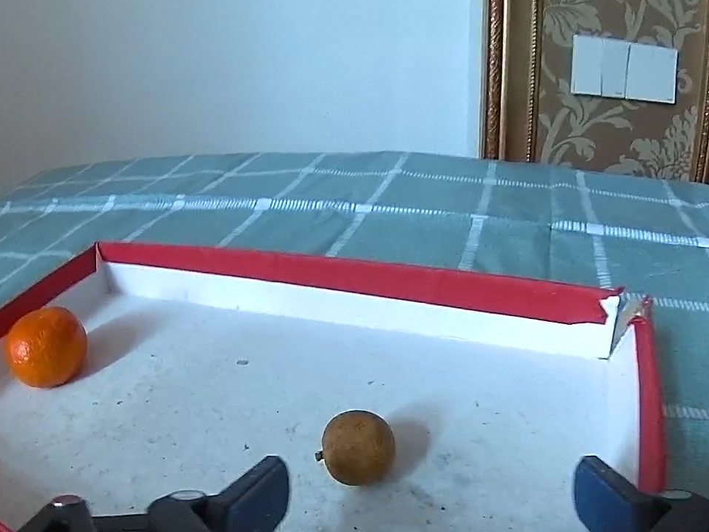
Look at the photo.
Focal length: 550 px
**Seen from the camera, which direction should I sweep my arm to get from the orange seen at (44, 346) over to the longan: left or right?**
Right.

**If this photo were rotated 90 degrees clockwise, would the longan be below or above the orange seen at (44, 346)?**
Below.

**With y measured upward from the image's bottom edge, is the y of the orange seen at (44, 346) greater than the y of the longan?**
Yes.

